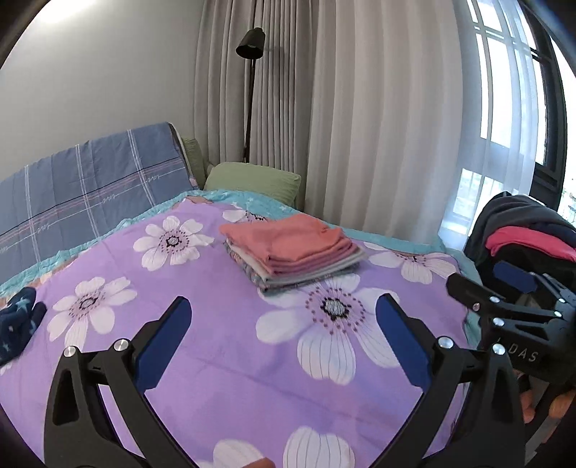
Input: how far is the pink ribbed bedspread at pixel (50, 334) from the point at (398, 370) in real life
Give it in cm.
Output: can't see any pink ribbed bedspread
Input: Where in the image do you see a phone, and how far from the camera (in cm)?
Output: not visible
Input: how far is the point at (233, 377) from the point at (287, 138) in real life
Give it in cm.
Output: 102
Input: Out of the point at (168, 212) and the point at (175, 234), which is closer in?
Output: point at (175, 234)
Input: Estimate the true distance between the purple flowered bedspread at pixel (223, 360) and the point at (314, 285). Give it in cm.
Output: 20
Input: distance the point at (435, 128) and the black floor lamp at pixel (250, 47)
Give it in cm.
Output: 87
